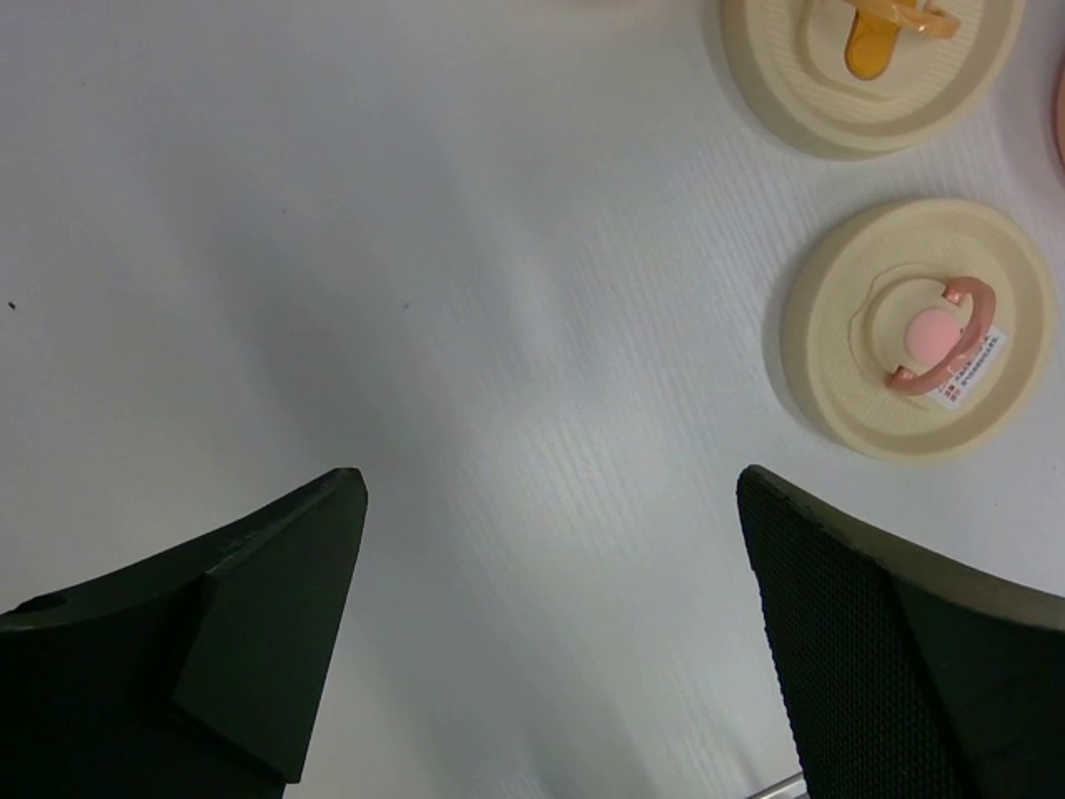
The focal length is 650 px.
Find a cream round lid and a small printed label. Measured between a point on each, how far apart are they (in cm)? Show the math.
Cream round lid: at (922, 308), depth ≈ 27.3 cm
Small printed label: at (962, 383), depth ≈ 28.2 cm
Difference in the image plane ≈ 3.9 cm
Depth difference = 28.2 - 27.3 = 0.9 cm
Straight-line distance = √(difference in the image plane² + depth difference²) = √(3.9² + 0.9²) = 4.0 cm
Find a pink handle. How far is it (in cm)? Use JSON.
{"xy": [911, 383], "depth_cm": 27.2}
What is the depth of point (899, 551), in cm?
9.3
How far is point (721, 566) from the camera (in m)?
0.305
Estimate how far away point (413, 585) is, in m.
0.289
